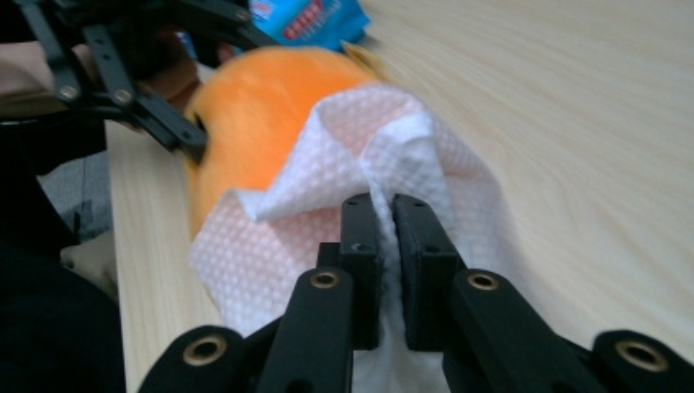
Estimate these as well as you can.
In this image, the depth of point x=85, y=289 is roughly 30.0cm.
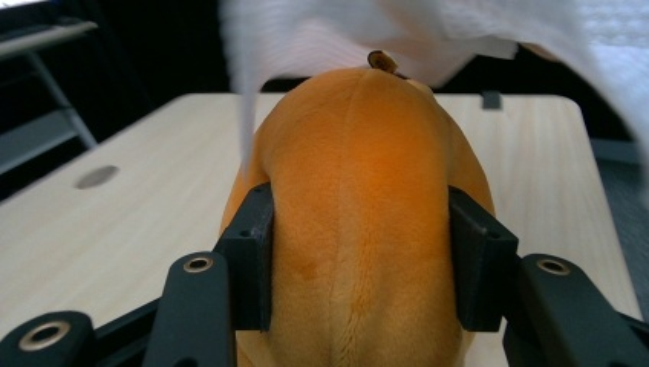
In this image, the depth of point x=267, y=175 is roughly 9.7cm.
